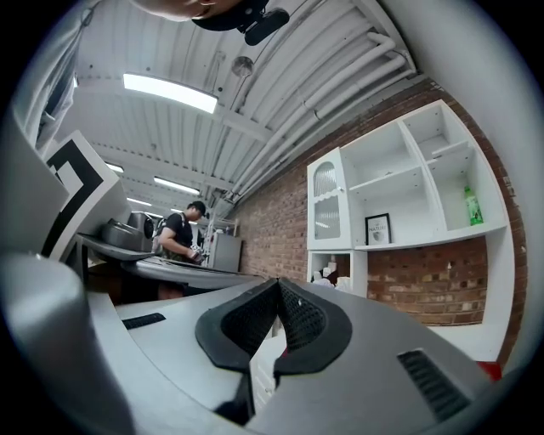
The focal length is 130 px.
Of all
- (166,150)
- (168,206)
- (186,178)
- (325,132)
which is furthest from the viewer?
(168,206)

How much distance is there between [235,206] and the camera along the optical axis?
3.890m

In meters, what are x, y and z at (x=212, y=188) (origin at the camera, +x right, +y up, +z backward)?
(-1.829, 0.817, -3.426)

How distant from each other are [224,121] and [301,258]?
185.5 cm

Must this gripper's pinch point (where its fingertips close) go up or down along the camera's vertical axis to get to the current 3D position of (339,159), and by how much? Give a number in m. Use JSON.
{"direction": "up", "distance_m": 0.409}

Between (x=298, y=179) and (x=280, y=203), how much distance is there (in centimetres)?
43.4

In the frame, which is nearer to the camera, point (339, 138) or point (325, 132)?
point (339, 138)

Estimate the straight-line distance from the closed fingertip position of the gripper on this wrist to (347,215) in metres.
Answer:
0.626

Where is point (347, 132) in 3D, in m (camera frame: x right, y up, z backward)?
(0.710, 0.835, -1.054)

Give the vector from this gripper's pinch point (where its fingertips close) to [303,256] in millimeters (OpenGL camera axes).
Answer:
(280, -334, -1107)

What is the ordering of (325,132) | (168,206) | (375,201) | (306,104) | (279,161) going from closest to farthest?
(375,201), (306,104), (325,132), (279,161), (168,206)

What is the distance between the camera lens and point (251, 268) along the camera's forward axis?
2.113 m

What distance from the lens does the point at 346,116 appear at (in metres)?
1.083

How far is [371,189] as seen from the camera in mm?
587

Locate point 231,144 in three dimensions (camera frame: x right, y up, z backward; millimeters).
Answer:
(-757, 1244, -1968)

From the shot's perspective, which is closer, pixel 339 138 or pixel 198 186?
pixel 339 138

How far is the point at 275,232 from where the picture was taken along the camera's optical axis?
1726mm

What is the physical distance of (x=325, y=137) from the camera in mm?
1317

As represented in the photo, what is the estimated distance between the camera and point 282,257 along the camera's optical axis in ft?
4.864

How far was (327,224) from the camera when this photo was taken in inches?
27.91

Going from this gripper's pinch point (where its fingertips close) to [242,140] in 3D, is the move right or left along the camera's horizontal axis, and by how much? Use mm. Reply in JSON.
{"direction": "left", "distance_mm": 535}

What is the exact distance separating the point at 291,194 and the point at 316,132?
0.796 metres

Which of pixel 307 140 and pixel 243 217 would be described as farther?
pixel 243 217

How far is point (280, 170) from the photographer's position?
201.7 cm

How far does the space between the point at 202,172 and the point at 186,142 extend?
96.2cm

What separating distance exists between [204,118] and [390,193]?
2.301 metres

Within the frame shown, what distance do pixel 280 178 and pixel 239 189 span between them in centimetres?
121.0
